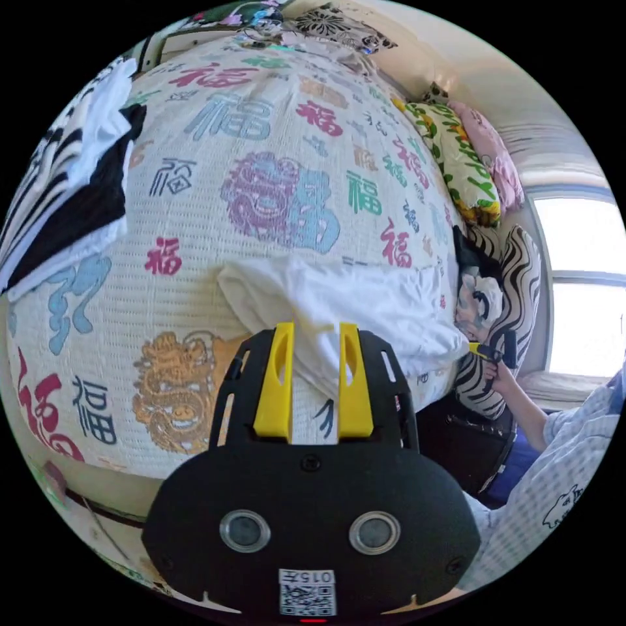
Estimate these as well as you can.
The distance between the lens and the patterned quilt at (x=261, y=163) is 18.8 centimetres.
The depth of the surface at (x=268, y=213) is 20.0 centimetres.
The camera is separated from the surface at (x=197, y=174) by 14.9 centimetres.
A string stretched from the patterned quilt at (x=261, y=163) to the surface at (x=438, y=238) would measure 52.3 centimetres.
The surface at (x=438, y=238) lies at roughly 45.5 centimetres from the camera.
